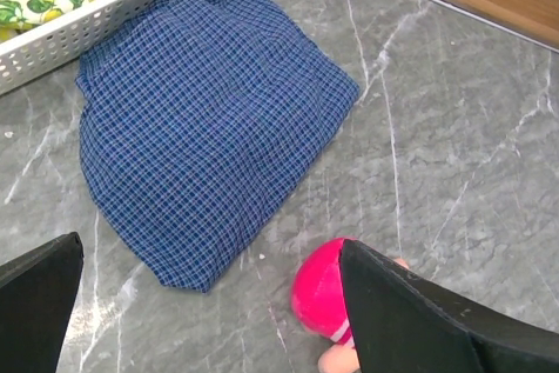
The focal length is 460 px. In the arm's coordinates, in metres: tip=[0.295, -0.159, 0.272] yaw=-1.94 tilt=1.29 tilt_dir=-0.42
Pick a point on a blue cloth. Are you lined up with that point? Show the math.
Blue cloth: pixel (213, 107)
Spot straight below the gripper: (162, 334)
Offset right in the picture ≈ 0.028 m
Offset up in the picture ≈ 0.191 m
Picture right, in the arm's axes = (cos(yaw), sin(yaw)) = (cos(-1.94), sin(-1.94)) = (-0.361, -0.933)
Picture up, in the arm's axes = (-sin(yaw), cos(yaw)) = (0.933, -0.361)
Move = offset right × picture right + offset up × picture up = 0.028 × (-0.361, -0.933) + 0.191 × (0.933, -0.361) = (0.168, -0.095) m
Target = tip + move = (0.295, -0.159) + (0.168, -0.095) = (0.463, -0.254) m
Length of the move = √(0.168² + (-0.095)²) = 0.193 m
Lined up (within 0.02 m)? 0.193 ≥ 0.02, so no
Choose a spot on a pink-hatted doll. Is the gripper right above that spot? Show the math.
Pink-hatted doll: pixel (320, 311)
Spot straight below the gripper: (162, 334)
Offset right in the picture ≈ 0.117 m
Offset up in the picture ≈ 0.015 m
Picture right, in the arm's axes = (cos(yaw), sin(yaw)) = (cos(-1.94), sin(-1.94)) = (-0.361, -0.933)
Picture up, in the arm's axes = (-sin(yaw), cos(yaw)) = (0.933, -0.361)
Move = offset right × picture right + offset up × picture up = 0.117 × (-0.361, -0.933) + 0.015 × (0.933, -0.361) = (-0.028, -0.115) m
Target = tip + move = (0.295, -0.159) + (-0.028, -0.115) = (0.267, -0.274) m
Length of the move = √((-0.028)² + (-0.115)²) = 0.118 m
Lined up (within 0.02 m)? 0.118 ≥ 0.02, so no
